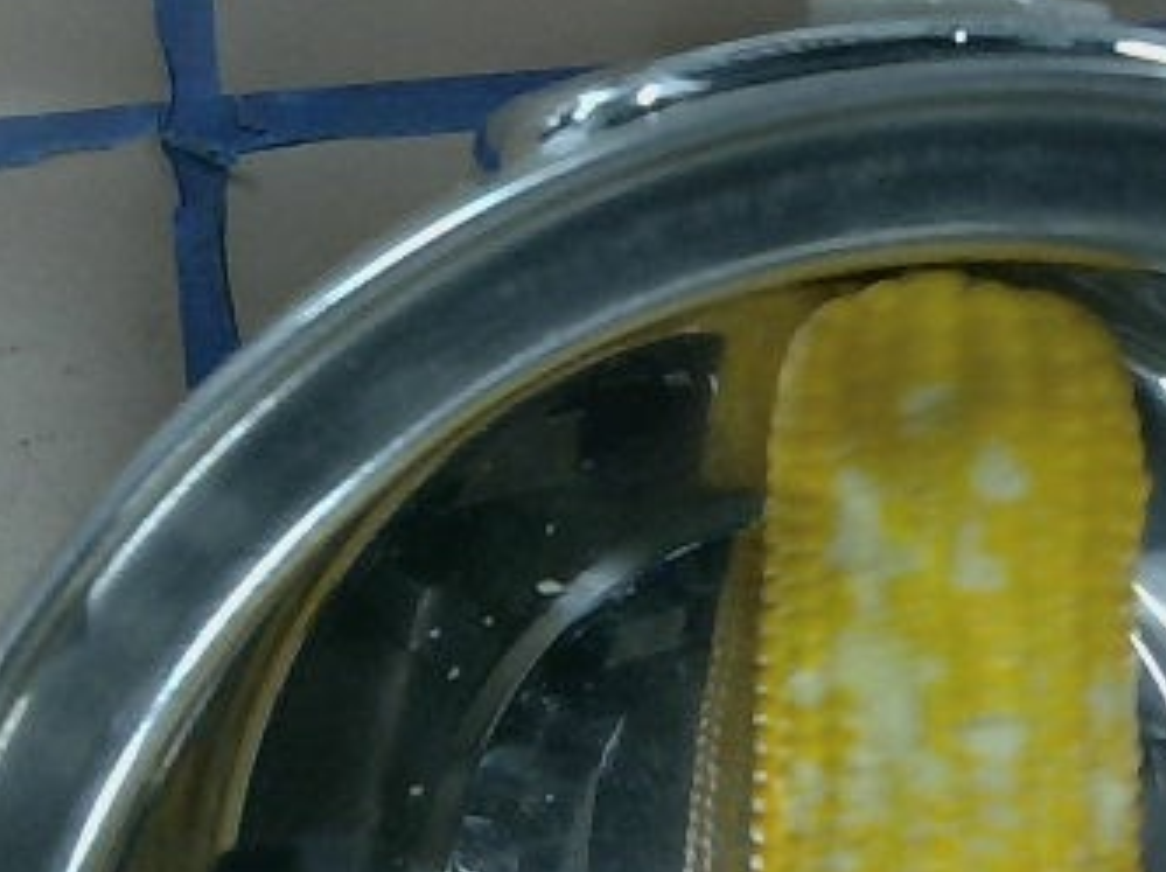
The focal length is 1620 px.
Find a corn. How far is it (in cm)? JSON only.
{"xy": [947, 677], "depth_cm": 20.7}
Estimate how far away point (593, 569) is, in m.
0.243
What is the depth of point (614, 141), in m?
0.159
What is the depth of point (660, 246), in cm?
16.1
